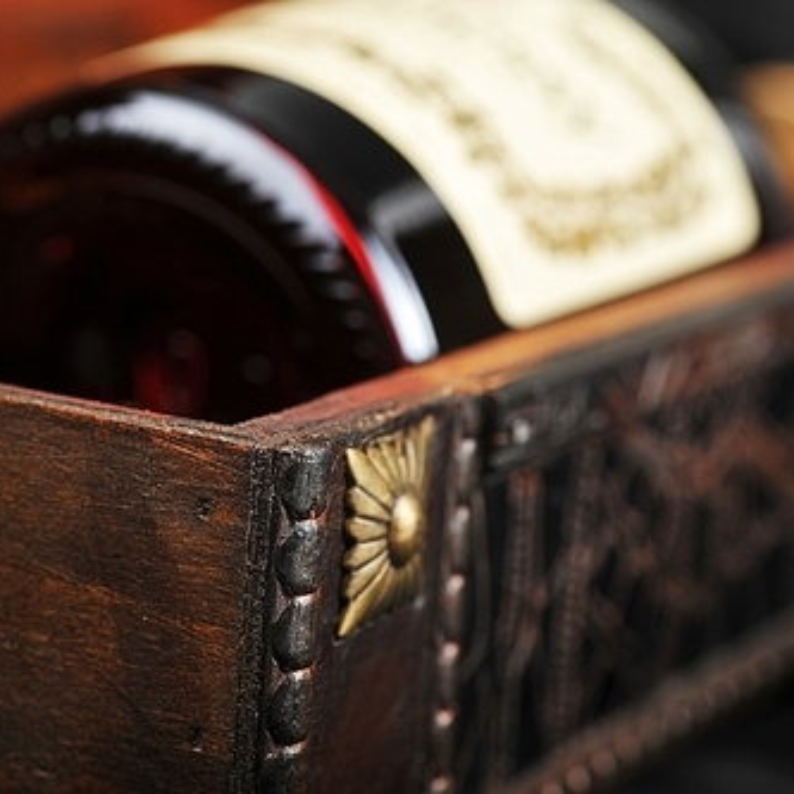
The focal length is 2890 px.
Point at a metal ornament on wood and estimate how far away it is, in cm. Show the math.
Pixel: (385, 523)
Edges: (351, 633), (404, 430)
Apparent size = sqrt((404 - 351)^2 + (633 - 430)^2) = 210 px
Real size: about 2.4 cm
Depth = focal length * real size / apparent size = 2890 * 2.4 / 210 = 33.0 cm
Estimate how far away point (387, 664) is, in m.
0.34
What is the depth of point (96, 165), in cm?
37.7
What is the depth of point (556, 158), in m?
0.41
